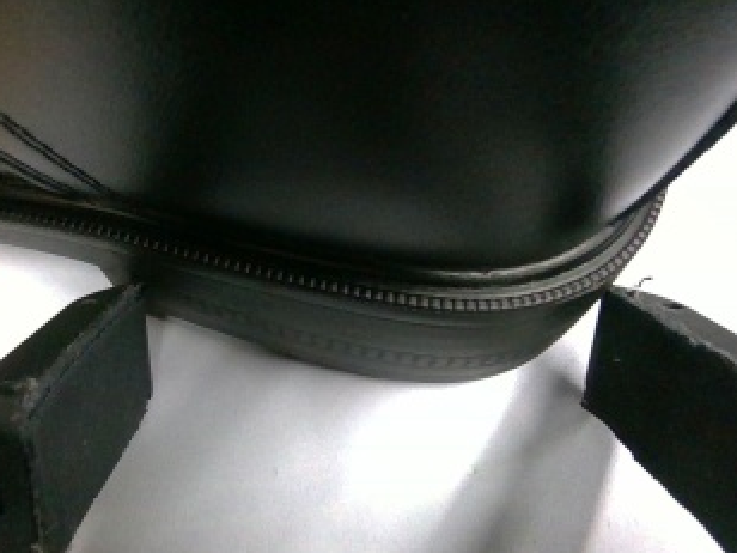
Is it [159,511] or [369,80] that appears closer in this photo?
[369,80]

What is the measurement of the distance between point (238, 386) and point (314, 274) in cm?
4.9

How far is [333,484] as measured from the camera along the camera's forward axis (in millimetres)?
108

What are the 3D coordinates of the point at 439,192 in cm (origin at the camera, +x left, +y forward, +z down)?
(-1.0, 7.5, -1.2)

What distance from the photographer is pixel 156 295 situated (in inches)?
3.63

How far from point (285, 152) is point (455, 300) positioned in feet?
0.10

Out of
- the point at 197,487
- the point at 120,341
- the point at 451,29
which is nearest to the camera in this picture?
the point at 451,29

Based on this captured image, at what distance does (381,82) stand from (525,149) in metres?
0.02

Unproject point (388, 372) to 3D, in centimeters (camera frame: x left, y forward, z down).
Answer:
(-0.4, 10.3, 1.9)

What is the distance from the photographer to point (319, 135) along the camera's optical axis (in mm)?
69

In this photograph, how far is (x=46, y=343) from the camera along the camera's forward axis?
0.218 ft

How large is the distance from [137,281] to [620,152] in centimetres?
7.9

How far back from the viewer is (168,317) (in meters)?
0.11

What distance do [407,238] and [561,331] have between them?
36mm

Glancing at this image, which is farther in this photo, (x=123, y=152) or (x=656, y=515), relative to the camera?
(x=656, y=515)

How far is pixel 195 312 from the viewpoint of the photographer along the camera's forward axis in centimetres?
9.2

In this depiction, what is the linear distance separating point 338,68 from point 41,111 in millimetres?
42

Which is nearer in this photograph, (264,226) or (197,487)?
(264,226)

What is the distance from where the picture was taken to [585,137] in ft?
0.23

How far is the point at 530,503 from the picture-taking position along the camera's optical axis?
0.359 feet

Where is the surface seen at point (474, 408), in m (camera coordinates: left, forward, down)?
(-0.023, 0.117, 0.029)

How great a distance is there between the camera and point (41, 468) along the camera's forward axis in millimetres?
58

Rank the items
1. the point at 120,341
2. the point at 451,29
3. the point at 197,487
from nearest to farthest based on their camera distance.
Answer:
the point at 451,29 < the point at 120,341 < the point at 197,487
